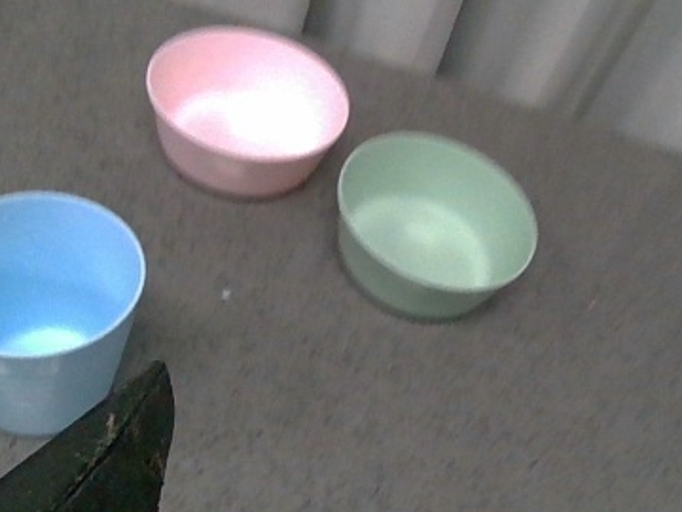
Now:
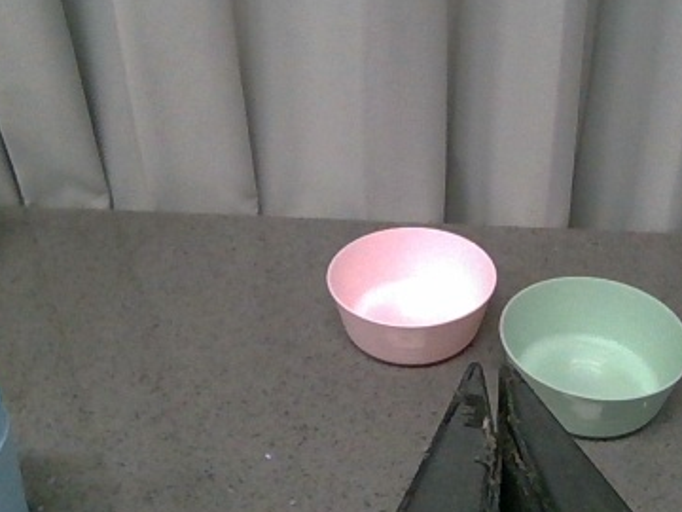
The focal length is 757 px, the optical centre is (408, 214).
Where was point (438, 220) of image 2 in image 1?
[296, 30]
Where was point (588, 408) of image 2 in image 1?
[412, 286]
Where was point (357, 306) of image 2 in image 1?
[177, 112]
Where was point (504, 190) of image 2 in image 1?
[377, 16]
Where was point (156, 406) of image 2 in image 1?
out of view
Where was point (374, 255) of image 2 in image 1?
[210, 56]
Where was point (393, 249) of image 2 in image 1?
[234, 55]
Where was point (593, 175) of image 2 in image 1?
[476, 25]
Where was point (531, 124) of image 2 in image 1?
out of view
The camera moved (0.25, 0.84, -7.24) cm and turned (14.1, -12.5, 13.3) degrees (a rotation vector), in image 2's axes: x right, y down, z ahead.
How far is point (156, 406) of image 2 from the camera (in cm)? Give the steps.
In image 1: out of view, so can't triangulate
Depth by eye ~ 48.4 cm
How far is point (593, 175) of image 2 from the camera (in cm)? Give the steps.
In image 1: (476, 25)
Lens distortion: small
With the camera's turn undone = (476, 25) rotated by (-14.1, 12.5, -13.3) degrees = (618, 181)
Disparity in x = 618 - 593 = 25 px
Pixels from centre = 618 - 408 = 210 px
Depth = (focal length * move right - pixels from centre * move ahead) / disparity = (757 * 0.25 - 210 * (-7.24)) / 25 = (189.25 - (-1520.4)) / 25 = 1709.65 / 25 = 68.4 cm
